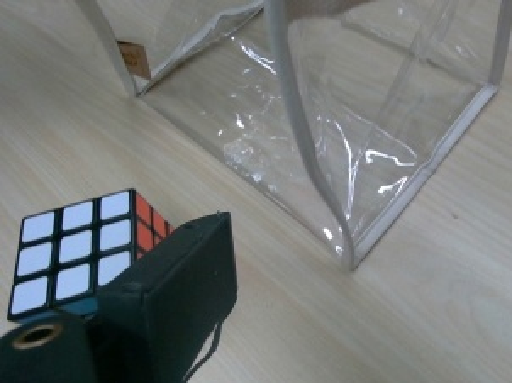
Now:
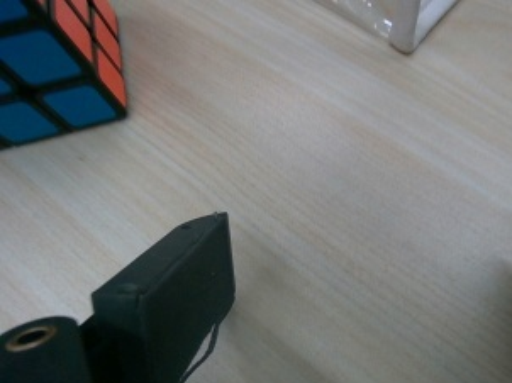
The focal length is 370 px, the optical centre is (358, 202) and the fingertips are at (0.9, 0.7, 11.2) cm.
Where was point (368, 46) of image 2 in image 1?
[329, 262]
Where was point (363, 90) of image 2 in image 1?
[322, 297]
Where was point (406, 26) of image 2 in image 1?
[348, 253]
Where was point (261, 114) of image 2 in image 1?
[261, 313]
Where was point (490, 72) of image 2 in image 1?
[402, 284]
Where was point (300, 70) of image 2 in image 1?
[286, 279]
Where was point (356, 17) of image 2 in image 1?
[325, 238]
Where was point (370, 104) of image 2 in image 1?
[325, 308]
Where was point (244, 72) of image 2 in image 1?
[253, 280]
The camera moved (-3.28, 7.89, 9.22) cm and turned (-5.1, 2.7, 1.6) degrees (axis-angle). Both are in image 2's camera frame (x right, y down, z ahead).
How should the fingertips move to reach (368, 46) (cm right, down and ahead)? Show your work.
Same point in image 1: (329, 262)
Lens distortion: small
With the camera's turn undone = (329, 262) rotated by (5.1, -2.7, -1.6) degrees = (313, 230)
Shift in y = 230 - 46 = 184 px
Pixels from centre = 230 - 202 = 28 px
Depth = (focal length × move down - pixels from centre × move ahead) / shift = (370 × 7.89 - 28 × 9.22) / 184 = (2919.3 - 258.16) / 184 = 2661.14 / 184 = 14.5 cm
Right of the camera = (x - centre x) × depth / focal length = (368 - 358) × 14.5 / 370 = 0.4 cm
Down from the camera = (y - centre y) × depth / focal length = (46 - 202) × 14.5 / 370 = -6.1 cm
From the fingertips = (right, down, depth) - fingertips = (0.4, -6.1, 14.5) - (0.9, 0.7, 11.2) = (-0.5, -6.8, 3.3) cm
Would closing now pinch that exact spot? no
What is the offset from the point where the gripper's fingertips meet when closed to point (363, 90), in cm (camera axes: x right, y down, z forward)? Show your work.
Same point in image 1: (322, 297)
Lens distortion: small
With the camera's turn undone = (322, 297) rotated by (5.1, -2.7, -1.6) degrees = (307, 264)
Shift in y = 264 - 90 = 174 px
Pixels from centre = 264 - 202 = 62 px
Depth = (focal length × move down - pixels from centre × move ahead) / shift = (370 × 7.89 - 62 × 9.22) / 174 = (2919.3 - 571.64) / 174 = 2347.66 / 174 = 13.5 cm
Right of the camera = (x - centre x) × depth / focal length = (363 - 358) × 13.5 / 370 = 0.2 cm
Down from the camera = (y - centre y) × depth / focal length = (90 - 202) × 13.5 / 370 = -4.1 cm
From the fingertips = (right, down, depth) - fingertips = (0.2, -4.1, 13.5) - (0.9, 0.7, 11.2) = (-0.7, -4.8, 2.3) cm
Would closing now pinch that exact spot? no
